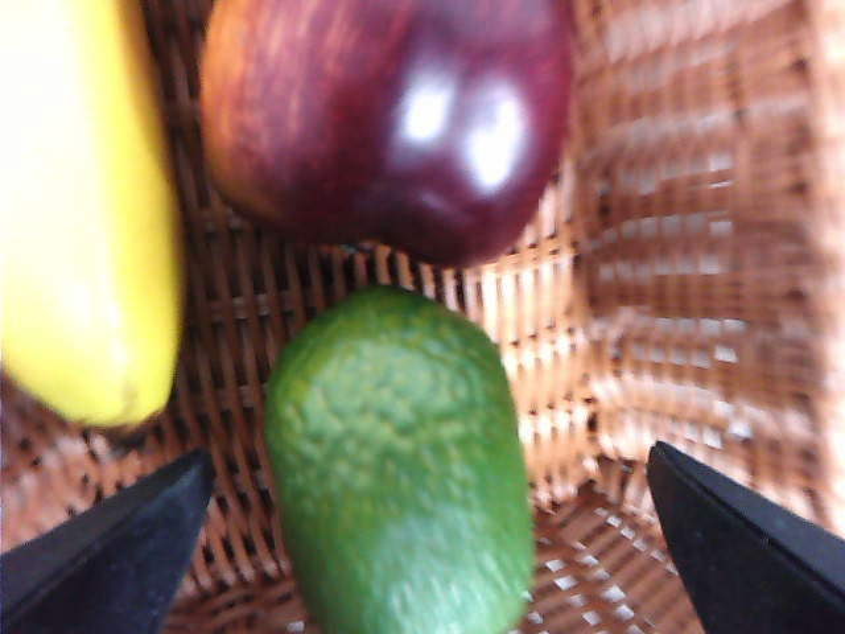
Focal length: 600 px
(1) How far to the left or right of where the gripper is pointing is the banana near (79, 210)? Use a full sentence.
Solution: The sideways correction needed to align the end effector with the banana near (79, 210) is 6.0 cm to the left.
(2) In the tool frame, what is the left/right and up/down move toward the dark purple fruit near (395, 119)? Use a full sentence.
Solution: To point right at the dark purple fruit near (395, 119), I need to shift 0.6 cm to the left and 6.7 cm up.
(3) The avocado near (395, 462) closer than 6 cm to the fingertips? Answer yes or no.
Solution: Yes
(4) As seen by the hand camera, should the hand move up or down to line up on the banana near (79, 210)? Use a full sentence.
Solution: Seen from the hand camera, aiming at the banana near (79, 210) calls for a shift up.
